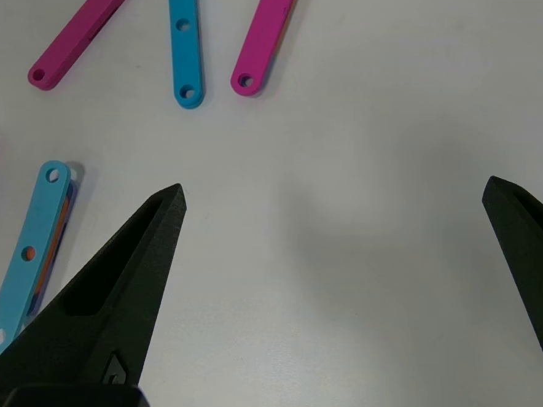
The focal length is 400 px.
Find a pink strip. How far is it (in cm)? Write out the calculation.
Pixel: (274, 7)
Endpoints: (248, 30), (279, 42)
Apparent size = sqrt((279 - 248)**2 + (42 - 30)**2) = 33 px
True size ~ 2.2 cm
Distance = focal length * true size / apparent size = 400 * 2.2 / 33 = 26.7 cm
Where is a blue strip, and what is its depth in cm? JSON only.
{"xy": [13, 301], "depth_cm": 23.5}
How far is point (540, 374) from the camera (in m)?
0.206
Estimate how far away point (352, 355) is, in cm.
21.8
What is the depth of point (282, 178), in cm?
24.4
